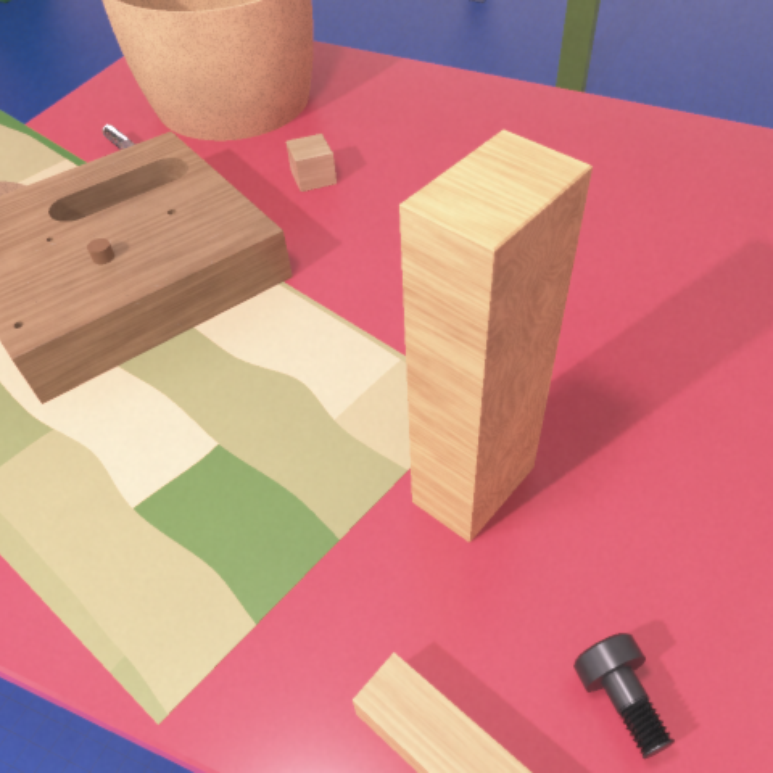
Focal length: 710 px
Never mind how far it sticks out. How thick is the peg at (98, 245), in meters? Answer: 0.014
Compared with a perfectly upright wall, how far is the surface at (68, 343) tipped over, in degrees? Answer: 1
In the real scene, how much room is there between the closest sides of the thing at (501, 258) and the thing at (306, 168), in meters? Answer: 0.271
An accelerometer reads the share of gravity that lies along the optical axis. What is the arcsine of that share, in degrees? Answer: 50
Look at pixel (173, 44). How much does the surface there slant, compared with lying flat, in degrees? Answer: 88
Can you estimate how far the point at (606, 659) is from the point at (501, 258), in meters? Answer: 0.184
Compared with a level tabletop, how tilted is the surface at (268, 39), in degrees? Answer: 87
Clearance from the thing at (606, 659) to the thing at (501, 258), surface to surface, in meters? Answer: 0.079
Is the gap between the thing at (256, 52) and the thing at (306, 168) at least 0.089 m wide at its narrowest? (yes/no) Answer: No.
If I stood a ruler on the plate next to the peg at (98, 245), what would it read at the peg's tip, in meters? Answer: 0.010
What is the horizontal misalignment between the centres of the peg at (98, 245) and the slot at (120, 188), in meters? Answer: 0.076
